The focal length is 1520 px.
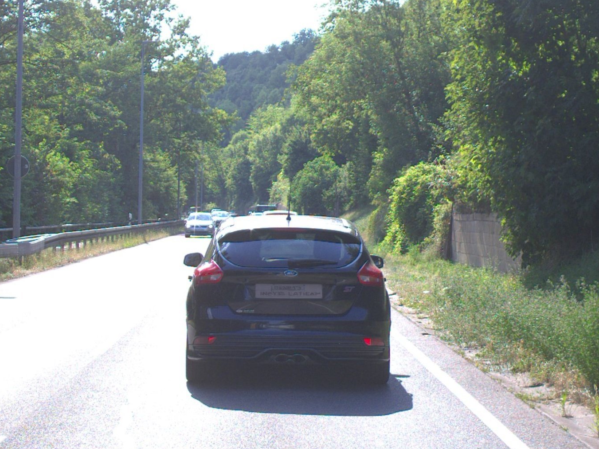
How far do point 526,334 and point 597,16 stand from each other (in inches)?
306

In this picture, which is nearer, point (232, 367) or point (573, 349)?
point (232, 367)

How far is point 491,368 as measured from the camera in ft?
48.5

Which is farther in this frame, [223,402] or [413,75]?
[413,75]

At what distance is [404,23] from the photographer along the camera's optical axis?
209 ft

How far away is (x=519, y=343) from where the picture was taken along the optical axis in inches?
629

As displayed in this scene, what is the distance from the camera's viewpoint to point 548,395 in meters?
12.6

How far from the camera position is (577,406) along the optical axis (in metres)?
11.9

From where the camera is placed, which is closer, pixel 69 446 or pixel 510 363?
pixel 69 446

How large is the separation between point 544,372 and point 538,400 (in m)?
1.56

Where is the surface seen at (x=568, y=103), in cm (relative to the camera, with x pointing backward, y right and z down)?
(-2408, 426, -190)

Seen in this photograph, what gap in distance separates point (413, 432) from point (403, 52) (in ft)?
185

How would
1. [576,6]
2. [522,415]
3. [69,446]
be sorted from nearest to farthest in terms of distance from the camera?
[69,446] → [522,415] → [576,6]

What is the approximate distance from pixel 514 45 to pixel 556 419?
1486cm

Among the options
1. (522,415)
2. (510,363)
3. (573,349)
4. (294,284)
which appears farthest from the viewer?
(510,363)

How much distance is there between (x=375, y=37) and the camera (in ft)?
207

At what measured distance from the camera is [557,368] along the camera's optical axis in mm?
13686

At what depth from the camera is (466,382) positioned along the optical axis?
44.5 ft

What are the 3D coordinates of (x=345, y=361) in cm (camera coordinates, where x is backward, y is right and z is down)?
(-1230, 37, 110)

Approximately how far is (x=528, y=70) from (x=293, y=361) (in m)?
15.1

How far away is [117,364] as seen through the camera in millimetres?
14831

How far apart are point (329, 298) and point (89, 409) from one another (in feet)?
7.41

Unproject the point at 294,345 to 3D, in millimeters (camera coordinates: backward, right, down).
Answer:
(-12288, -39, 978)
